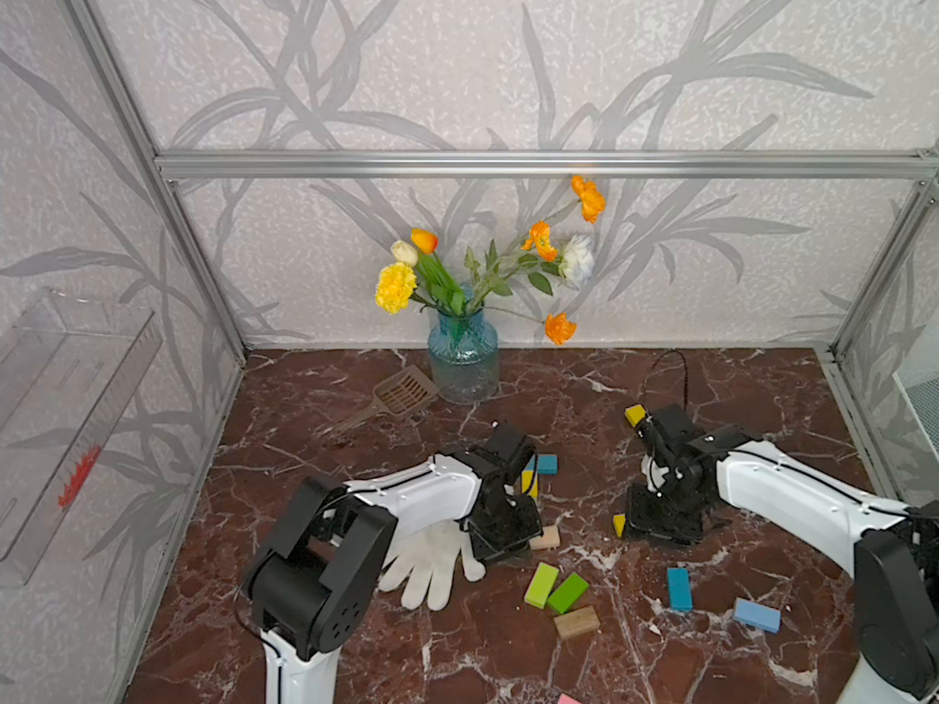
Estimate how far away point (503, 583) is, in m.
0.930
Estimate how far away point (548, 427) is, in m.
1.118
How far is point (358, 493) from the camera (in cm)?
55.9
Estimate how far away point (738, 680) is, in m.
0.845
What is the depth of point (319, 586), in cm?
52.0
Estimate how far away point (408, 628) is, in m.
0.891
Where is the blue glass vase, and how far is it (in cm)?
(466, 373), 106.5 cm
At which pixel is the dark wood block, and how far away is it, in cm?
(582, 621), 88.2 cm
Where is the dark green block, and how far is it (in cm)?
(566, 596), 90.7 cm
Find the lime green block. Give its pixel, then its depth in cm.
(544, 577), 92.5 cm
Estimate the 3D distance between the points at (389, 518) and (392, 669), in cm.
41.3
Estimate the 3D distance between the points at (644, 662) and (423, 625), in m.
0.308
